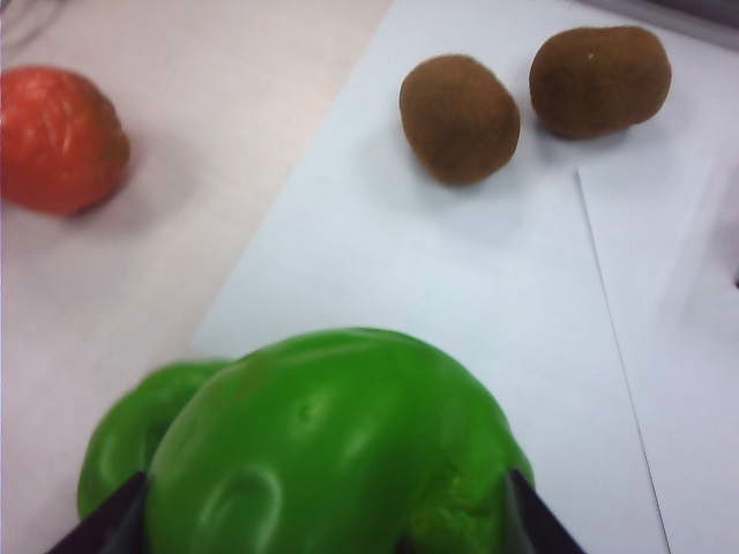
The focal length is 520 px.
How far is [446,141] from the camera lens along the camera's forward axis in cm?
26.7

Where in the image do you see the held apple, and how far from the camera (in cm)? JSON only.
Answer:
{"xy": [335, 449], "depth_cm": 8.1}

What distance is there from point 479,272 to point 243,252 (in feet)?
0.422

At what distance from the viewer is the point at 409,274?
0.275 metres

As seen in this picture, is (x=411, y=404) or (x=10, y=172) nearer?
(x=411, y=404)

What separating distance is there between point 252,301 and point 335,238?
0.056 metres

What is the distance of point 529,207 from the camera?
288 millimetres

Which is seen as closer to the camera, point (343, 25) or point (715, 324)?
point (715, 324)

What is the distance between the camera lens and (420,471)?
8.8 centimetres

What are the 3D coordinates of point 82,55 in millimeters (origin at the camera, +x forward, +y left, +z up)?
(366, 204, 152)

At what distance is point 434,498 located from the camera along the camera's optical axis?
89mm

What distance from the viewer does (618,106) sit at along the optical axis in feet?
0.898

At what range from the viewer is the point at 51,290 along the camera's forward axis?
0.939 ft

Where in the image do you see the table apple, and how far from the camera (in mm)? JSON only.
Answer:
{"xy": [127, 433], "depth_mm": 180}

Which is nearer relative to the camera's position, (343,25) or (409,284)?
(409,284)

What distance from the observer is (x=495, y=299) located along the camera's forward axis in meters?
0.266

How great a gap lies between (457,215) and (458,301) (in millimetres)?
52

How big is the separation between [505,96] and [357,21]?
5.93 inches

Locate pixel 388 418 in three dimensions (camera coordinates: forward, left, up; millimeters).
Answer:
(86, -2, -23)
